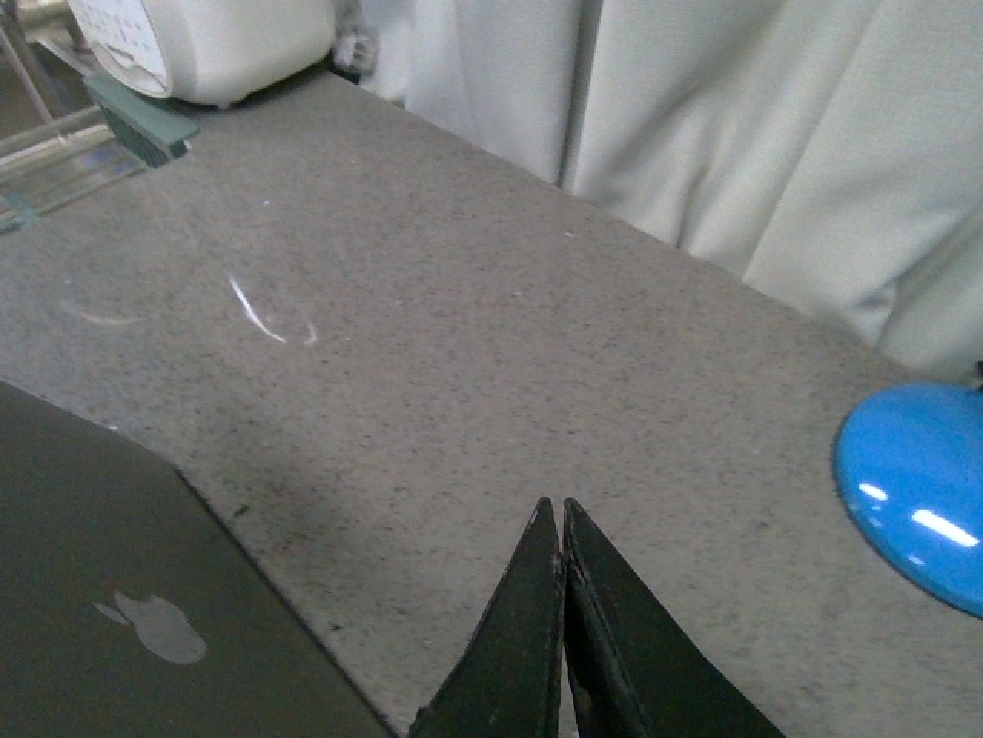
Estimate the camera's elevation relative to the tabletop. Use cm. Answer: 29.6
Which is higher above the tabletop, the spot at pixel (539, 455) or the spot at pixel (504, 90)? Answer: spot at pixel (504, 90)
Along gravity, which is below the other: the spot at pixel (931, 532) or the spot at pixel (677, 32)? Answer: spot at pixel (931, 532)
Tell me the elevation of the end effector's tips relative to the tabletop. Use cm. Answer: 20.4
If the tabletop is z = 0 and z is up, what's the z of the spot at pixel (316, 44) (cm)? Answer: 4.3
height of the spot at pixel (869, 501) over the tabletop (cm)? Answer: 1.9
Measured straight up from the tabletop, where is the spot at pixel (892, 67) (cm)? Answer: 17.3
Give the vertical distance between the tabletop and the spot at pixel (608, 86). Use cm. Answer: 9.9
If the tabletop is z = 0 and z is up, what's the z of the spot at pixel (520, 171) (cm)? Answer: 0.0
